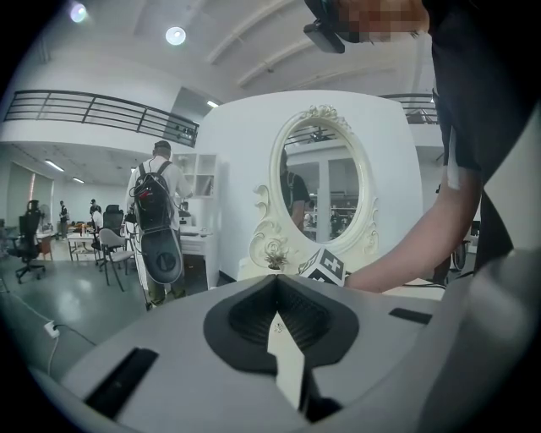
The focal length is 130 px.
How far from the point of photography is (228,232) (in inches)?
71.78

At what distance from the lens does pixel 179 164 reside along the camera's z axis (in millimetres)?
1516

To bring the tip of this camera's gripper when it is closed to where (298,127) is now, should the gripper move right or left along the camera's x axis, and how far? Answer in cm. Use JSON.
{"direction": "right", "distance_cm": 11.1}

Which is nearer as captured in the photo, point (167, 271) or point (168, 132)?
point (167, 271)

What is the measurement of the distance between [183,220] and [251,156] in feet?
6.31

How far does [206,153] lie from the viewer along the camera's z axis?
1611 millimetres

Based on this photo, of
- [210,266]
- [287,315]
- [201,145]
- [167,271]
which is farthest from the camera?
[201,145]

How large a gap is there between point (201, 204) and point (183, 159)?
3.245 ft

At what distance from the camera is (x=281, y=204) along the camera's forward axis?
18.57 inches

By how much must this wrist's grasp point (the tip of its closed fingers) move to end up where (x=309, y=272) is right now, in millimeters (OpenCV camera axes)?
(55, 42, 89)

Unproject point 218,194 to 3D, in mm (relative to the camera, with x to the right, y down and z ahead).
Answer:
(-806, -326, 1836)

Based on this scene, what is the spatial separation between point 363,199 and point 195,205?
2.81 metres

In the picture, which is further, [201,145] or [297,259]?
[201,145]

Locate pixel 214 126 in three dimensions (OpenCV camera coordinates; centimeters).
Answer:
(-123.8, -192.0, 228.7)

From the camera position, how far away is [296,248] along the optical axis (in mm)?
497

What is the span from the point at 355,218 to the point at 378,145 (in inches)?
24.95

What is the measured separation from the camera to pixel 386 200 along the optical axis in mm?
687

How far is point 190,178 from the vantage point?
5.195 ft

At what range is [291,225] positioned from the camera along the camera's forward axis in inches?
19.33

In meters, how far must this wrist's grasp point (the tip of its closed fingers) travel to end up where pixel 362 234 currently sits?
0.61

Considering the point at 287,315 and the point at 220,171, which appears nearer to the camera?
the point at 287,315

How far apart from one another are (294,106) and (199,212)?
238.3 centimetres

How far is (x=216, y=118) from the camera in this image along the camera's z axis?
2.26 metres

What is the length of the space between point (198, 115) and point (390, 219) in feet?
14.75

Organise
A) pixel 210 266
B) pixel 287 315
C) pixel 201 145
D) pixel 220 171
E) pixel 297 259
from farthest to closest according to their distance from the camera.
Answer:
pixel 201 145 → pixel 220 171 → pixel 210 266 → pixel 297 259 → pixel 287 315

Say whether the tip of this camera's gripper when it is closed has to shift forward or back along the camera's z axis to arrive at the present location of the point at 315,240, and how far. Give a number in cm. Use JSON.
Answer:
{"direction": "forward", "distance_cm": 45.4}

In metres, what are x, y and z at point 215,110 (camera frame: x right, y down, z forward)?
(-1.333, -2.477, 2.356)
